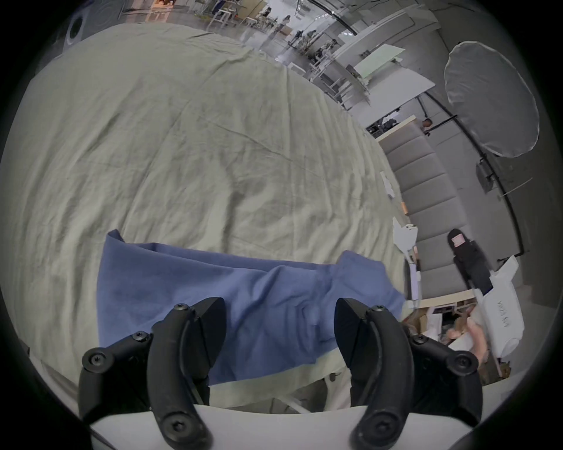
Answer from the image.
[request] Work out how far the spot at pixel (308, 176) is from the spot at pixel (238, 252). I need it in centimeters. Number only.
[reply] 20.6
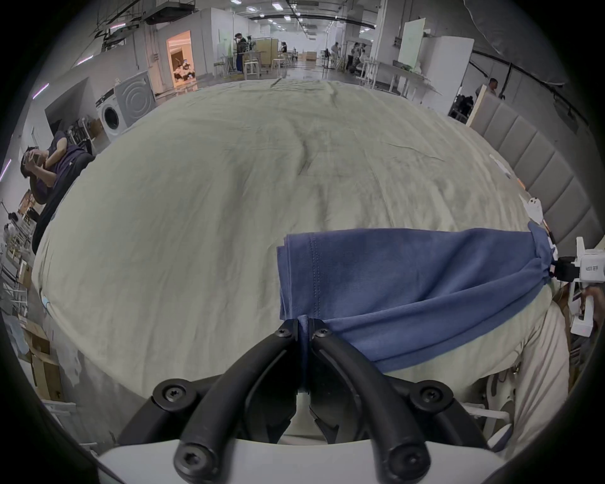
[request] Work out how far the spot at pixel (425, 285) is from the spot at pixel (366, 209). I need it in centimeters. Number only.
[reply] 9.9
